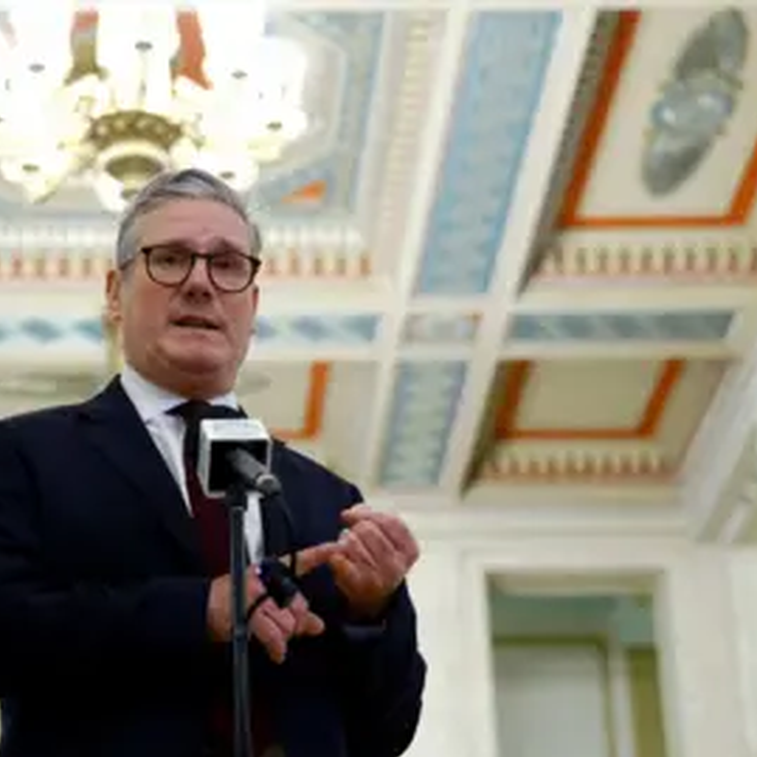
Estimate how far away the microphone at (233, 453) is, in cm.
233.2
